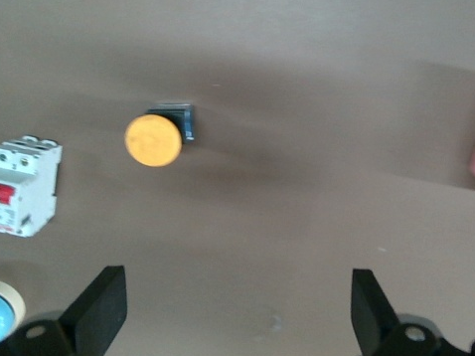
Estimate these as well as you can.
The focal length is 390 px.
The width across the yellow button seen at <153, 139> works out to 1.6in.
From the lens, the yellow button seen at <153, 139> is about 11.1in away.
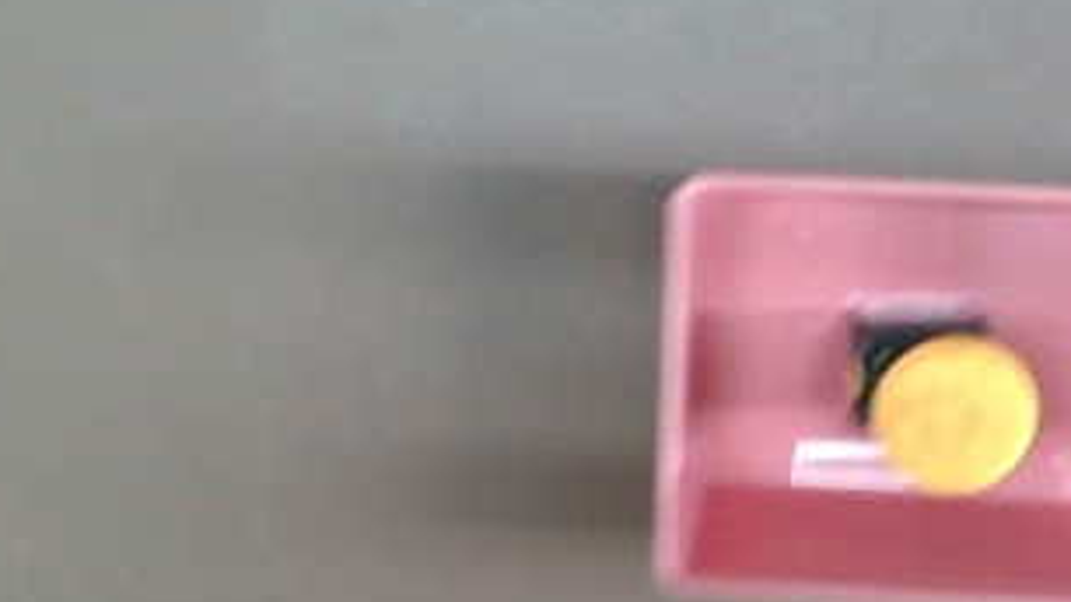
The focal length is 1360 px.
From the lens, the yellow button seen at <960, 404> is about 13.0in away.
